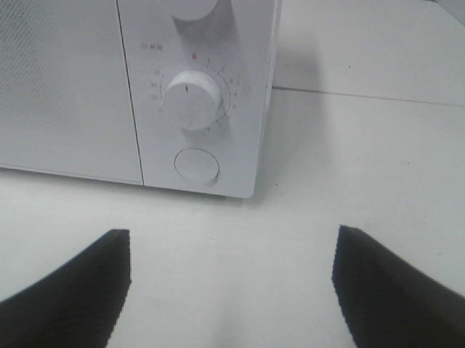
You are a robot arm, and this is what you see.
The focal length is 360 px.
Verify: width of the round button at (x=196, y=164) > 80 mm? Reply YES or NO.
NO
The timer knob at (x=192, y=101) and the round button at (x=196, y=164): which one is nearer to the camera?
the timer knob
